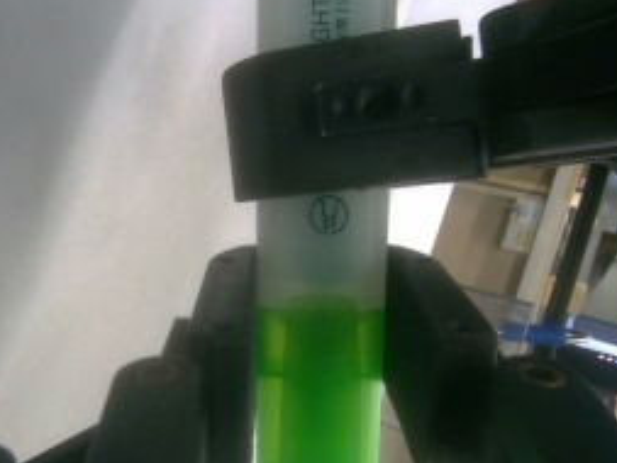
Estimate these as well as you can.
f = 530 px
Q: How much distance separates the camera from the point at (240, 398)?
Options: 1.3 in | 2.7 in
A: 2.7 in
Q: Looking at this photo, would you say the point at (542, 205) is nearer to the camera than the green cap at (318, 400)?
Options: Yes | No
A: No
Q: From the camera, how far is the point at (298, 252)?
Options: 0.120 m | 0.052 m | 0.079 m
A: 0.079 m
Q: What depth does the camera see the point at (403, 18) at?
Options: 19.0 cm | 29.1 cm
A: 29.1 cm
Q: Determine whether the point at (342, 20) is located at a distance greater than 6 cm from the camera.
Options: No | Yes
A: Yes
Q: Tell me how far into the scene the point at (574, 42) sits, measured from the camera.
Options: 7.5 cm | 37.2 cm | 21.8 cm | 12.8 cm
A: 7.5 cm
